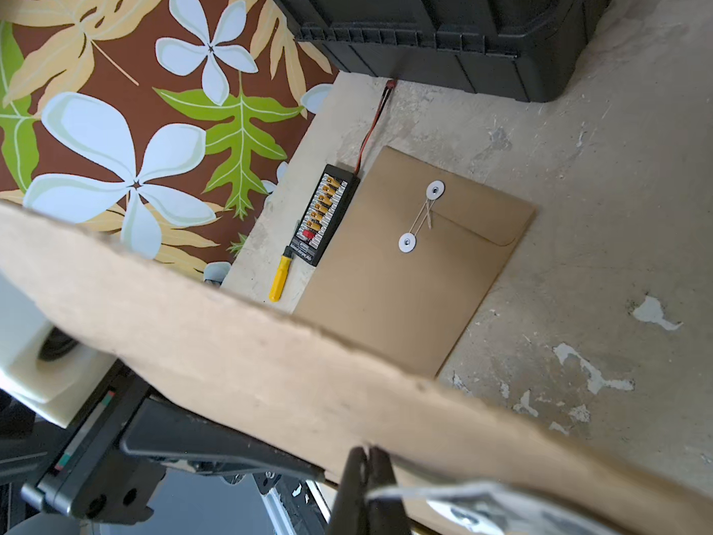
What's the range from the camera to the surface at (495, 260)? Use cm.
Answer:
Maybe 36.2cm.
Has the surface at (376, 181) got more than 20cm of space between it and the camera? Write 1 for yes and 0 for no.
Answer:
1
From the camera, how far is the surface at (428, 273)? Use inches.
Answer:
I'd estimate 16.0in.
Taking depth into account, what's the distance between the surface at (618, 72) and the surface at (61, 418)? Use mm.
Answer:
Around 487mm.
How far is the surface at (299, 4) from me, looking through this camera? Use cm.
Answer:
Close to 45.7cm.
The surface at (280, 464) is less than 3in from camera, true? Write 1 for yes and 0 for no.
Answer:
0
